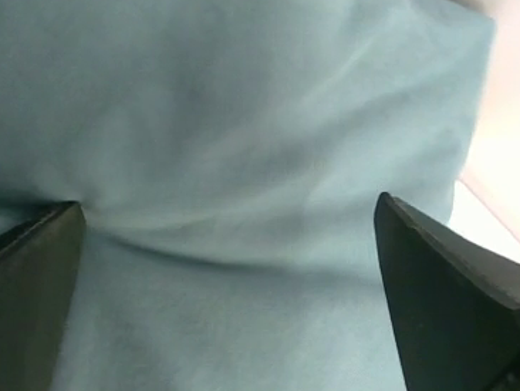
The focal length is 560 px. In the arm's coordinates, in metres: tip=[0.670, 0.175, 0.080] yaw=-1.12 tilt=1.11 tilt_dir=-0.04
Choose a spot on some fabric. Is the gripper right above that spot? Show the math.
Fabric: pixel (148, 46)
Going straight down, the gripper lands at: (194, 206)
Gap right in the picture ≈ -0.015 m
Gap up in the picture ≈ 0.044 m
Picture right, in the arm's axes = (cos(yaw), sin(yaw)) = (cos(-1.12), sin(-1.12)) = (0.436, -0.900)
Picture up, in the arm's axes = (-sin(yaw), cos(yaw)) = (0.900, 0.436)
Move = gap right × picture right + gap up × picture up = -0.015 × (0.436, -0.900) + 0.044 × (0.900, 0.436) = (0.033, 0.033) m
Goal = tip + move = (0.670, 0.175) + (0.033, 0.033) = (0.703, 0.208) m
Length of the move = √(0.033² + 0.033²) = 0.047 m
Lined up (within 0.02 m)? 0.047 ≥ 0.02, so no
